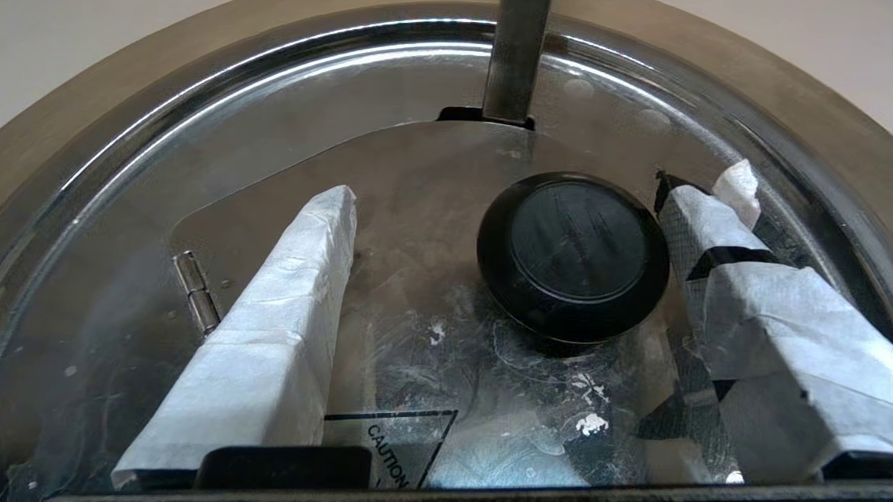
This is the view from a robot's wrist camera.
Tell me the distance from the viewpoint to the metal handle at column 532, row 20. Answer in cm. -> 14.5
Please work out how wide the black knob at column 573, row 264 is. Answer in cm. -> 4.3
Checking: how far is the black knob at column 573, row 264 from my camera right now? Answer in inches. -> 4.5
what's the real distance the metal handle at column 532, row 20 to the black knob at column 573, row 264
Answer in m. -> 0.074
